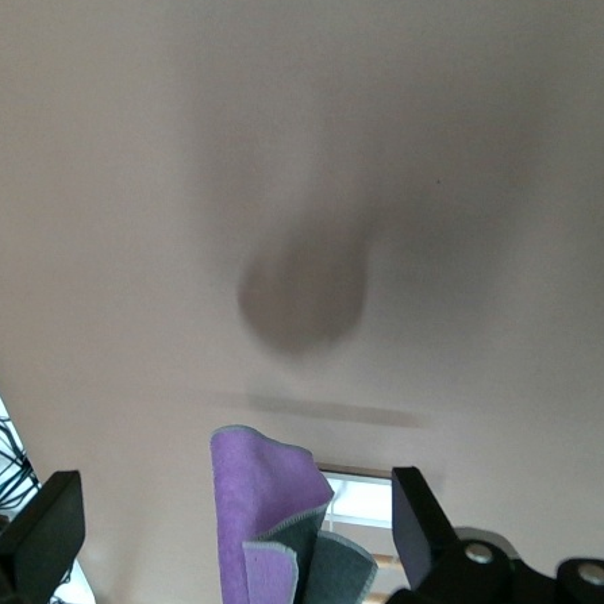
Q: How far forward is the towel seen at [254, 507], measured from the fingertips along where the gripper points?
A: 14.5 centimeters
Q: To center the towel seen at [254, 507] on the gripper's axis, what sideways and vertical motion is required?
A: right: 0.1 centimeters, down: 9.4 centimeters
